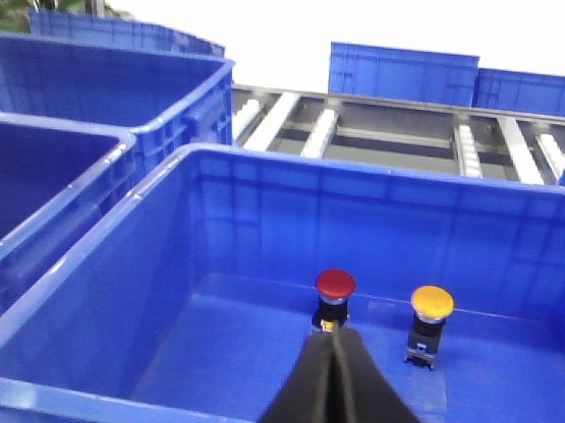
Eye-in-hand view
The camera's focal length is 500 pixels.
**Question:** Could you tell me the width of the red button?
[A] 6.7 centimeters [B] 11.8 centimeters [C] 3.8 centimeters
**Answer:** [C]

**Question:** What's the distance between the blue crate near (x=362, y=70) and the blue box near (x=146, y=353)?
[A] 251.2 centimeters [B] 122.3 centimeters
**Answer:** [B]

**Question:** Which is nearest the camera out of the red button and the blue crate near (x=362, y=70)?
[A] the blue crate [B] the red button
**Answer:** [B]

